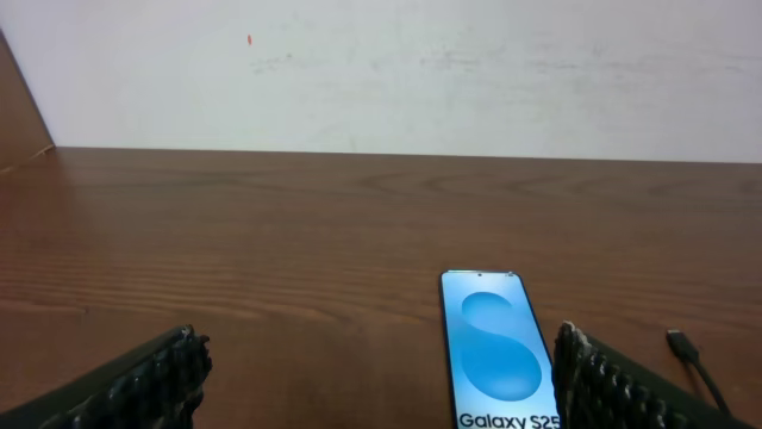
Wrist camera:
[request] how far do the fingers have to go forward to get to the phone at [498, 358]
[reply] 136 mm
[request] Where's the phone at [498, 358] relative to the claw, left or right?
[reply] right
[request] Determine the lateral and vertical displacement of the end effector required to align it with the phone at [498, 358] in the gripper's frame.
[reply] right: 83 mm and down: 145 mm
